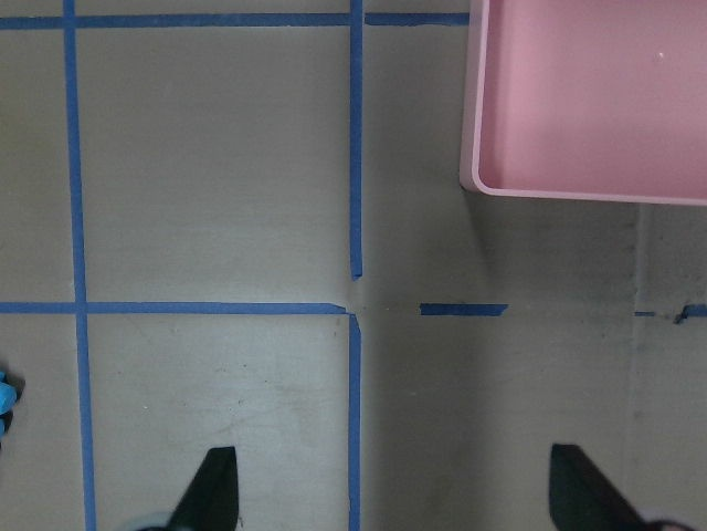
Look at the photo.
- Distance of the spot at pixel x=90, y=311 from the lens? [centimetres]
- The depth is 44.6 centimetres.
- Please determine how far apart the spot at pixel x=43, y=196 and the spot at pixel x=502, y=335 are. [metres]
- About 0.410 metres, straight-line.
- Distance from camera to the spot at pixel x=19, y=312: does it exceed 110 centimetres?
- nope
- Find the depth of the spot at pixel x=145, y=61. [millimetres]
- 427 millimetres from the camera.
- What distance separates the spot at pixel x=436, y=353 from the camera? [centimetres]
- 44.2 centimetres.
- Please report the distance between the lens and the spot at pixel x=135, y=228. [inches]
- It's about 17.3 inches away.
